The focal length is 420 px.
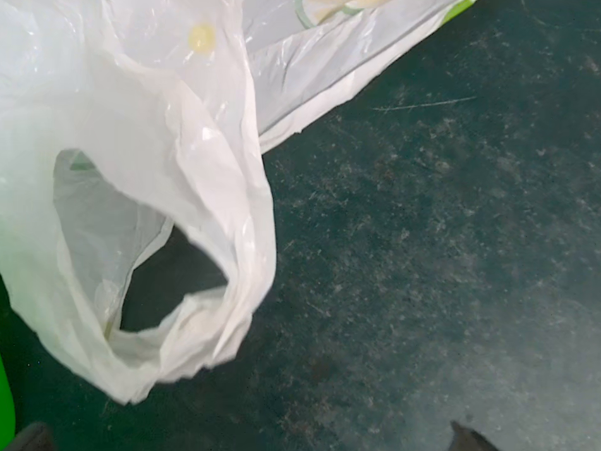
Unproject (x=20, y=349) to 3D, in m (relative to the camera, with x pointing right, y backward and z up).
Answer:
(-0.146, -0.205, -0.060)

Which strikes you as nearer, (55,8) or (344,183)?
(55,8)

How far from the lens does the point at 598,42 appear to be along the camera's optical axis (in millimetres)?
201

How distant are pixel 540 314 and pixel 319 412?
9.5 centimetres

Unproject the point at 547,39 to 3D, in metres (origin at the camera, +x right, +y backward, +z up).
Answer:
(0.109, -0.204, 0.078)

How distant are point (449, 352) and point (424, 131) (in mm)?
90

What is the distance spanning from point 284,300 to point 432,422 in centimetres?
7.4

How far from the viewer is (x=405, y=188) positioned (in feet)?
0.646

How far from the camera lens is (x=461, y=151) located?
198 millimetres

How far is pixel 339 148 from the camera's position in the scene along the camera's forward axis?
204 mm

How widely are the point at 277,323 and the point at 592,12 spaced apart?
0.190 metres

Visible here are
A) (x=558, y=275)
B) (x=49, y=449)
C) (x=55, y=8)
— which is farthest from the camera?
(x=558, y=275)

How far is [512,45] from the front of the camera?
0.672 feet

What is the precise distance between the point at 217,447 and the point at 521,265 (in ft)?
0.480

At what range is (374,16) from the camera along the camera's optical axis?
20.7 cm

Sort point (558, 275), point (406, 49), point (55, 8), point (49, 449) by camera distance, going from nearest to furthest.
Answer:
point (49, 449) → point (55, 8) → point (558, 275) → point (406, 49)

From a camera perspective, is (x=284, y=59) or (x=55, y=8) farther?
(x=284, y=59)

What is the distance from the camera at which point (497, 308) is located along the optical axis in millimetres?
183

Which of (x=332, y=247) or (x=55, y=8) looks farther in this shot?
(x=332, y=247)

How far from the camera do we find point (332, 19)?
21.1cm

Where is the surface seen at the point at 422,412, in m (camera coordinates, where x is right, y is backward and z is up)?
(0.047, -0.178, -0.069)

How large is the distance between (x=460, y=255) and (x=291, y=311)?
0.075m

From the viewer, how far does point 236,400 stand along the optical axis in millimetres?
188
